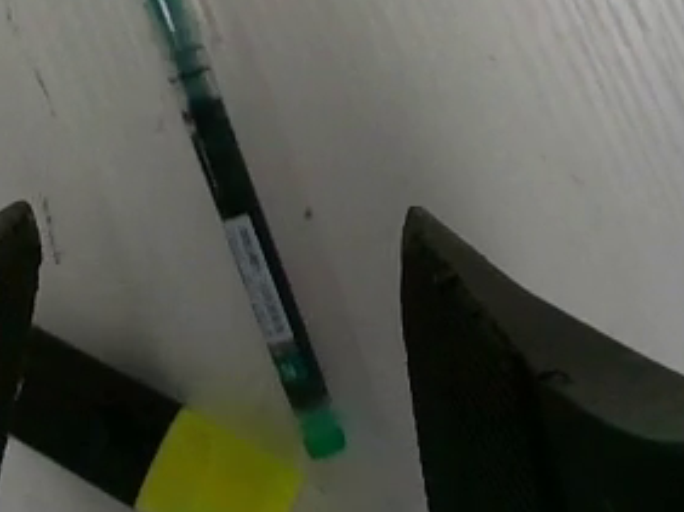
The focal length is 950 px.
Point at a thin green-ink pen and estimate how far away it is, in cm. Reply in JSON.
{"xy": [226, 195], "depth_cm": 21.4}
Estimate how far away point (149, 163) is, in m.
0.222
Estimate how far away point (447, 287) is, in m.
0.111
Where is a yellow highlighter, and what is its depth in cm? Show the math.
Pixel: (183, 474)
Endpoints: (119, 500), (173, 400)
Size in pixels = sqrt((173 - 119)^2 + (500 - 400)^2) = 114 px
True size ≈ 2.6 cm
Depth = focal length * true size / size in pixels = 950 * 2.6 / 114 = 21.7 cm
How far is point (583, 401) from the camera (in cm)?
7.7
